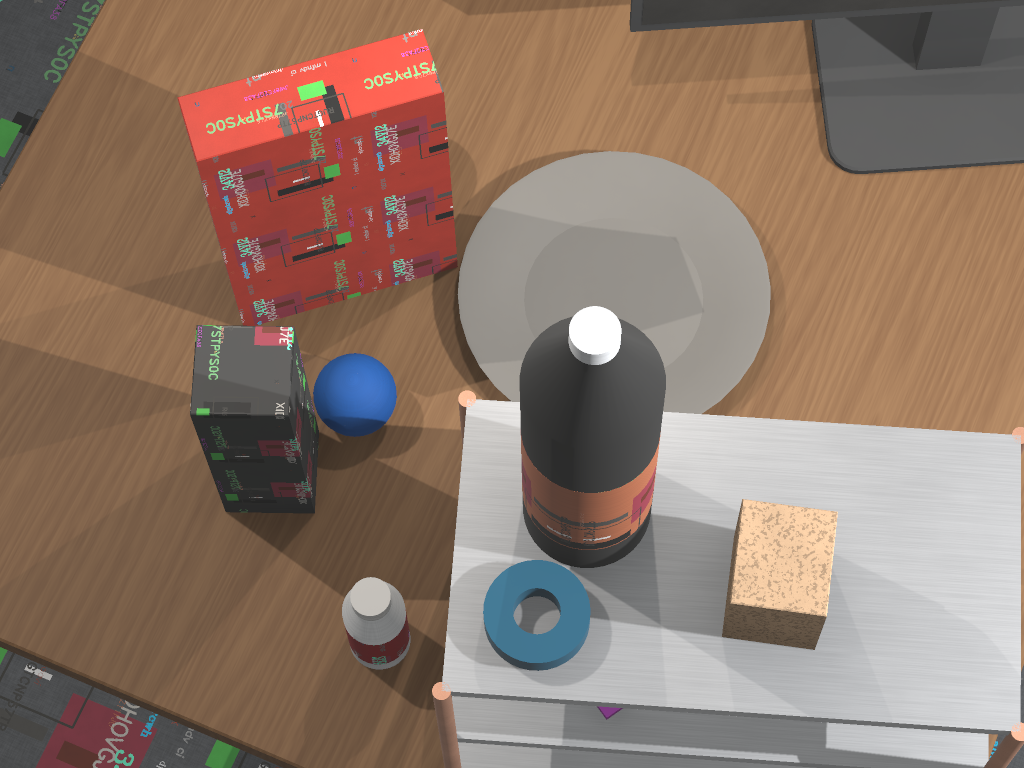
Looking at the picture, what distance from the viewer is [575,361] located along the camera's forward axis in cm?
145.2

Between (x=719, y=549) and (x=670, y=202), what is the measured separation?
0.468 meters

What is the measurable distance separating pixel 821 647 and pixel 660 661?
0.356 feet

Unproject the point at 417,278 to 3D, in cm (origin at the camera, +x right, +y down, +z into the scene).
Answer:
(-7.8, -8.7, 208.8)

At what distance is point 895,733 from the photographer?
1.798m

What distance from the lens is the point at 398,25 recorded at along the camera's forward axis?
217.8 cm

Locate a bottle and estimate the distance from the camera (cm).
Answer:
(376, 623), 187.8 cm

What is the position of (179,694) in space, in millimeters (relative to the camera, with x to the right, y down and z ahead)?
(-259, 242, 1961)

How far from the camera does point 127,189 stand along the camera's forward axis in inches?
83.59

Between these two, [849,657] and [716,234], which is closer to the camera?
[849,657]

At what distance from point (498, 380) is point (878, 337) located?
0.315 m

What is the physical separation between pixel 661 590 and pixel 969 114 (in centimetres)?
63.0

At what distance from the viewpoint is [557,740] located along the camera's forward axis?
179.9cm

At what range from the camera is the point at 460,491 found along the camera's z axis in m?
1.731

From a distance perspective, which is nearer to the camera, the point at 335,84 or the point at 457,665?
the point at 457,665

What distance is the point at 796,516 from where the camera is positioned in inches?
64.45

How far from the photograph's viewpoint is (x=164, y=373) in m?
2.061
